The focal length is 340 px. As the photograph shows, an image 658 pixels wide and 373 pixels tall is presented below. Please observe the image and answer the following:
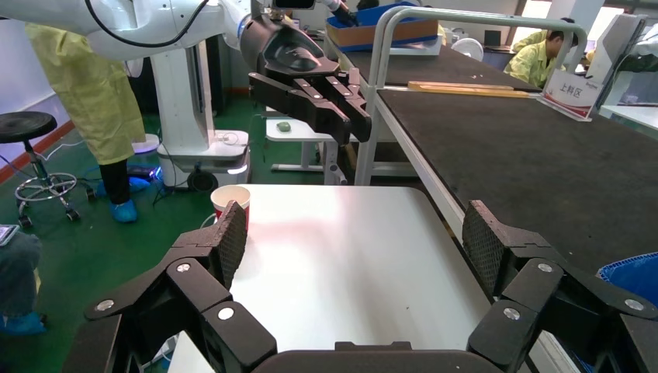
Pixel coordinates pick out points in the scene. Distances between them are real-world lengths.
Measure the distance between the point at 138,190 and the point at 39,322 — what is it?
1091mm

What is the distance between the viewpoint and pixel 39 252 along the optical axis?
1149 mm

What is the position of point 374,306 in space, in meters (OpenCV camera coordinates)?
(0.082, 0.225, 0.651)

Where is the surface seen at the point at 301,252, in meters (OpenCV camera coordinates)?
(-0.068, 0.142, 0.770)

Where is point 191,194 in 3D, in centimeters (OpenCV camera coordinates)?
(-92.5, 3.2, 222.7)

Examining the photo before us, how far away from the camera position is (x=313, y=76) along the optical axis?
0.342 meters

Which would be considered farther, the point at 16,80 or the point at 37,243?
the point at 16,80

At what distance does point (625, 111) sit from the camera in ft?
9.869

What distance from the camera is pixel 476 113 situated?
3.160ft

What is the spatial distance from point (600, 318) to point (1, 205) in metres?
2.802

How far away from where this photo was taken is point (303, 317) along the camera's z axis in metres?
0.620

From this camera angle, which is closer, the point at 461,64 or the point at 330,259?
the point at 330,259

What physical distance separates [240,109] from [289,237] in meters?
3.290

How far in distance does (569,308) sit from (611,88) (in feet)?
13.652

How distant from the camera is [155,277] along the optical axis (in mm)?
97

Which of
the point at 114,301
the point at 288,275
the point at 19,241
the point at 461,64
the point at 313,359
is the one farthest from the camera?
the point at 461,64

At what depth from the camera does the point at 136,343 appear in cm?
9.2

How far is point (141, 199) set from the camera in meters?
2.158

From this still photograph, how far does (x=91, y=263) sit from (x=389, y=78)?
5.511ft

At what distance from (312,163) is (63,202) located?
1.635m

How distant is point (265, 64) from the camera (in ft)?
1.129

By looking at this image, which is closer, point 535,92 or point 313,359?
point 313,359

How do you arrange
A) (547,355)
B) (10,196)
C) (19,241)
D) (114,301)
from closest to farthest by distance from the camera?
(114,301) < (547,355) < (19,241) < (10,196)
